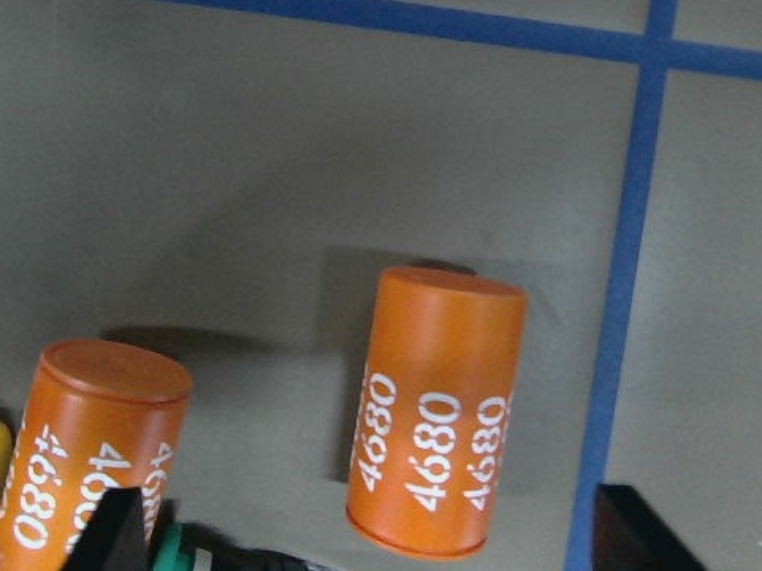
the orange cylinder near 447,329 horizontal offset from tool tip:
right 2.4 cm
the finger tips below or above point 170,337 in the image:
below
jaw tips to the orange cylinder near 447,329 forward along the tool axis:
4.8 cm
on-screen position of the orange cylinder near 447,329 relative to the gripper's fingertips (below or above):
above
